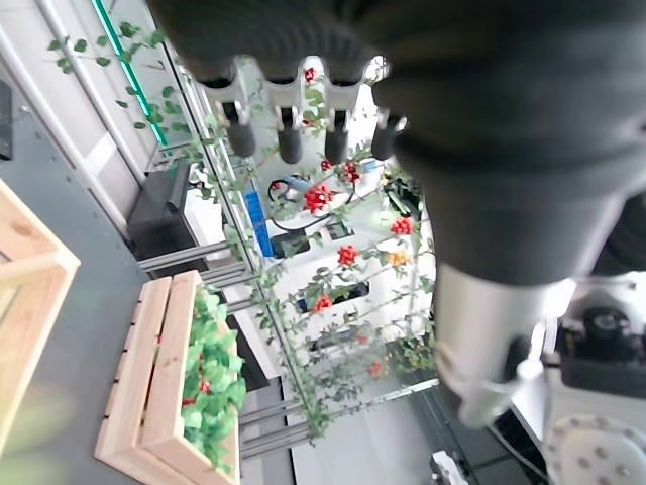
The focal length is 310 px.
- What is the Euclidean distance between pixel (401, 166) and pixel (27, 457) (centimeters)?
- 52.7 centimeters
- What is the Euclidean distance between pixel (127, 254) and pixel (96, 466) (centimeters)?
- 48.9 centimeters
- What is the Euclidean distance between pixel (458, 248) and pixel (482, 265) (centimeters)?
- 0.6 centimeters
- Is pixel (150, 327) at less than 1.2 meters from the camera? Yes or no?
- yes
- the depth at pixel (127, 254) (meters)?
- 0.791 meters
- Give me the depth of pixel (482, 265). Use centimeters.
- 6.9 centimeters
